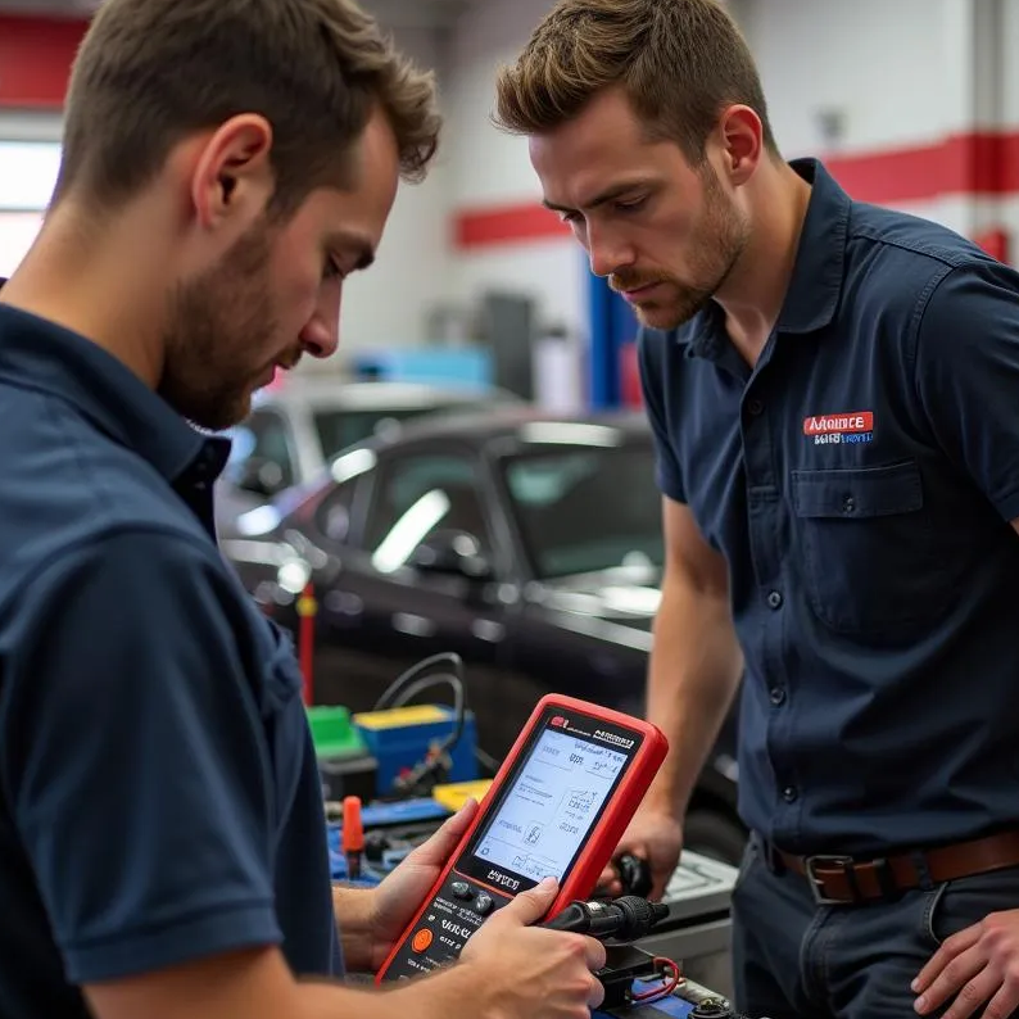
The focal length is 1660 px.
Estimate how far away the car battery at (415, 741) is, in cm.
292.2
